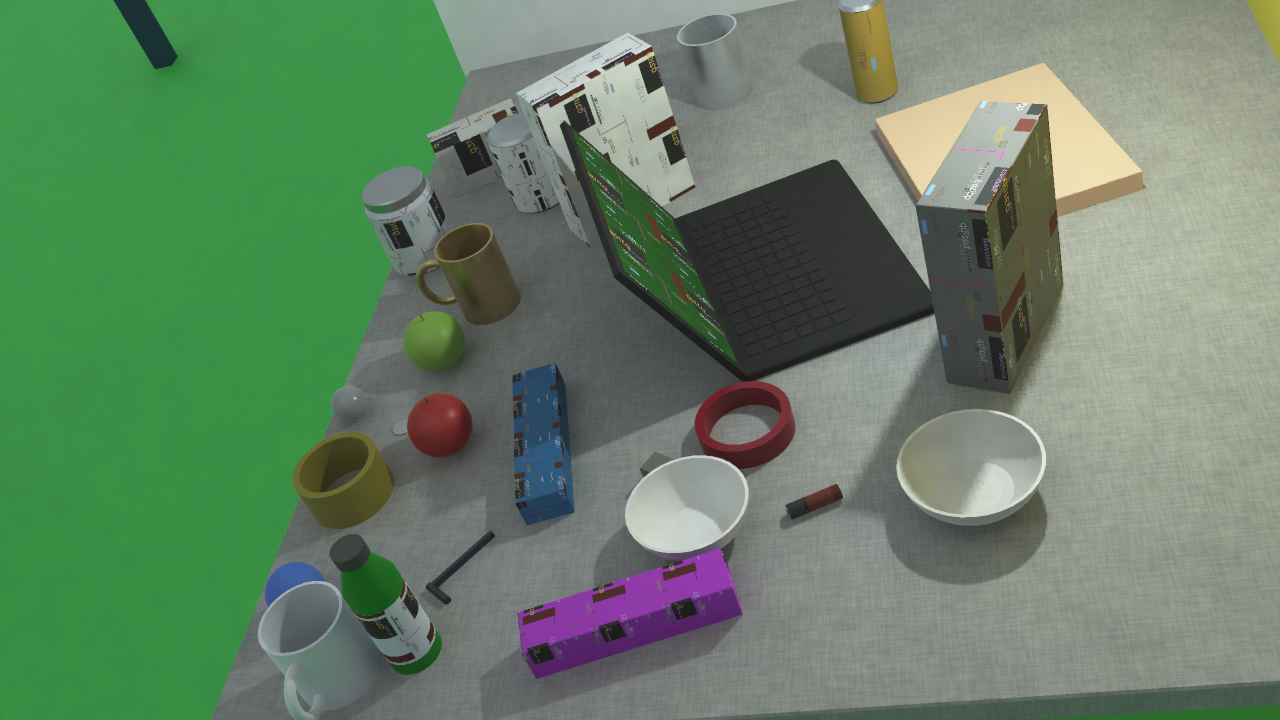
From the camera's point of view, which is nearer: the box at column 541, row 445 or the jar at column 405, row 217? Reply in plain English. The box at column 541, row 445 and the jar at column 405, row 217 differ in depth, and the closer of them is the box.
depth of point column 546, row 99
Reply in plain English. Relative to the camera, point column 546, row 99 sits at a depth of 1.41 metres.
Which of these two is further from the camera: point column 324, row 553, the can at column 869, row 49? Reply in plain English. Depth comparison of point column 324, row 553 and the can at column 869, row 49: the farther is the can at column 869, row 49.
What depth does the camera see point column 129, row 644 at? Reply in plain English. Point column 129, row 644 lies at roughly 2.33 metres from the camera.
